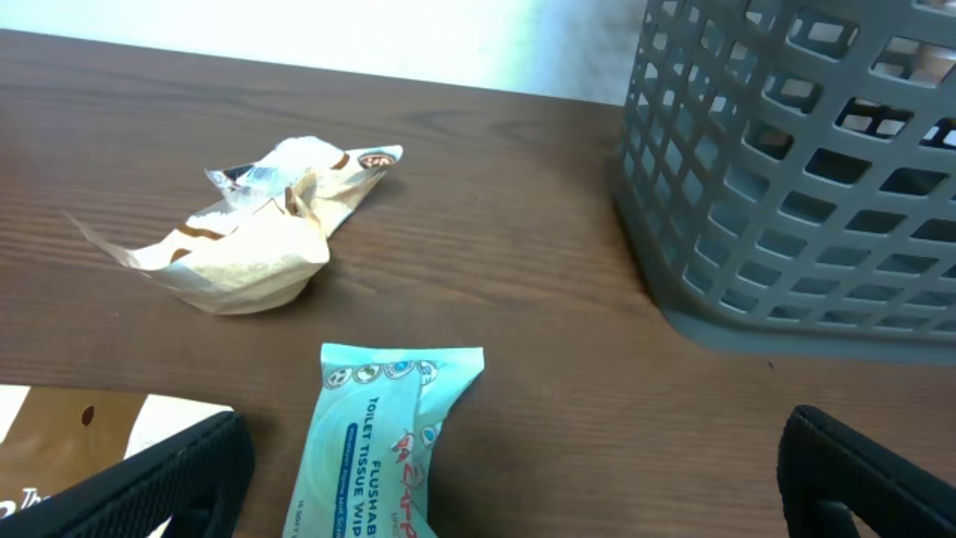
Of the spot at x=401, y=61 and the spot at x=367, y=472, the spot at x=401, y=61 is lower.
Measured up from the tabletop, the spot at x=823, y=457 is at sixteen centimetres.
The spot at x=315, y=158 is five centimetres above the tabletop.
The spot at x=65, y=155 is zero centimetres above the tabletop.
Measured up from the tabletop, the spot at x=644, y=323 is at zero centimetres.
